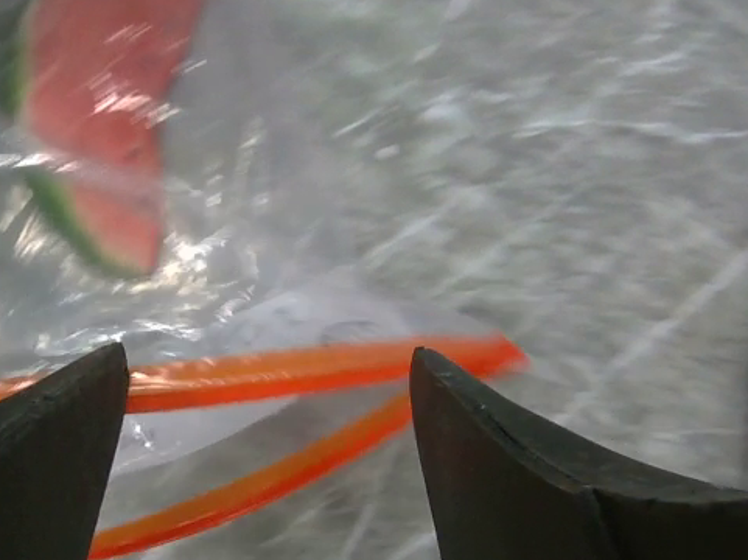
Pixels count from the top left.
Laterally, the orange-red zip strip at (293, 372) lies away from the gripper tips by 0.7 cm right.
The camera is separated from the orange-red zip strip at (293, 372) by 24.4 cm.
